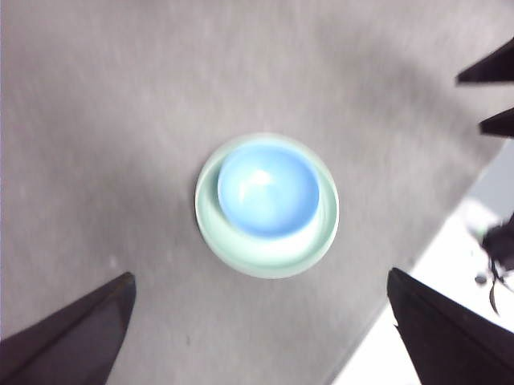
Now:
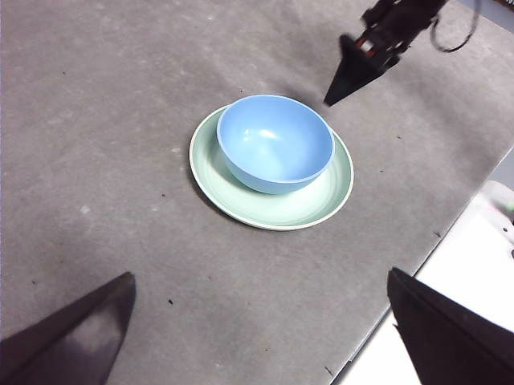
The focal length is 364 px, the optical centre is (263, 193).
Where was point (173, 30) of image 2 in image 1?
[170, 62]
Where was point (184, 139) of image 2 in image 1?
[190, 186]
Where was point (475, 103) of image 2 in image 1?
[462, 113]
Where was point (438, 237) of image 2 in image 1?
[411, 263]
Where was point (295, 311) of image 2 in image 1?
[288, 342]
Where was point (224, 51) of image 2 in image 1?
[220, 81]
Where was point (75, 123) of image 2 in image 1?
[95, 181]
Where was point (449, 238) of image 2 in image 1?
[420, 264]
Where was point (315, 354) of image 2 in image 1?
[304, 376]
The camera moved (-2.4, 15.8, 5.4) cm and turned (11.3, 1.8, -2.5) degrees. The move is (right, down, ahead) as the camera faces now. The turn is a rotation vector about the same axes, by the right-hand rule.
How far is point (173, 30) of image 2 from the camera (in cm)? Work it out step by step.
Same point in image 1: (170, 62)
Lens distortion: small
Without the rotation = (170, 62) rotated by (-11.3, -1.8, 2.5) degrees = (167, 134)
Shift in y = 134 - 30 = 104 px
Pixels from centre = 134 - 193 = -59 px
Depth = (focal length * move down - pixels from centre * move ahead) / shift = (364 * 15.8 - (-59) * 5.4) / 104 = (5751.2 - (-318.6)) / 104 = 6069.8 / 104 = 58.4 cm
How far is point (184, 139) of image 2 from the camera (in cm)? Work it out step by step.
Same point in image 1: (190, 186)
Lens distortion: small
Without the rotation = (190, 186) rotated by (-11.3, -1.8, 2.5) degrees = (176, 255)
Shift in y = 255 - 139 = 116 px
Pixels from centre = 255 - 193 = 62 px
Depth = (focal length * move down - pixels from centre * move ahead) / shift = (364 * 15.8 - 62 * 5.4) / 116 = (5751.2 - 334.8) / 116 = 5416.4 / 116 = 46.7 cm
